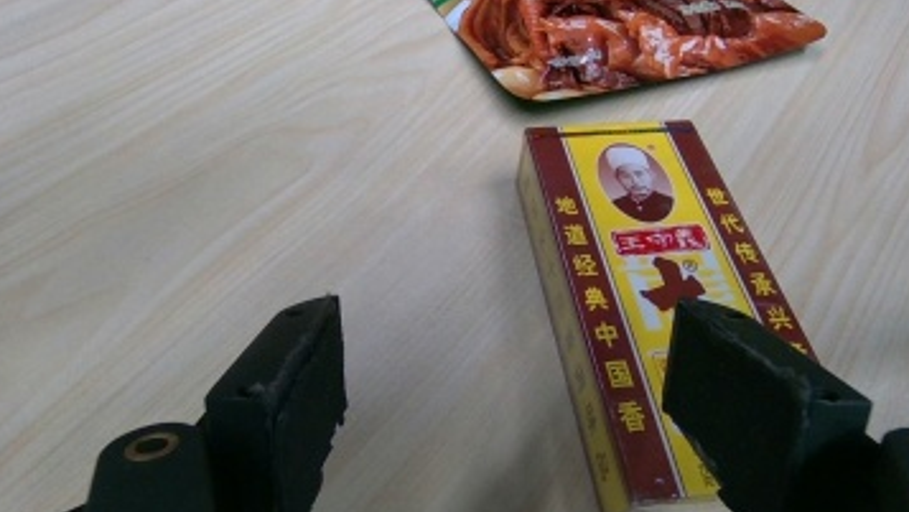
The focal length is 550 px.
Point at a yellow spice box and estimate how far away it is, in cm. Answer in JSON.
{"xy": [650, 314], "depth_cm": 14.3}
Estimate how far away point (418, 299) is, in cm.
17.0
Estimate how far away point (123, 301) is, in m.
0.164
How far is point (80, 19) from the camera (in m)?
0.237
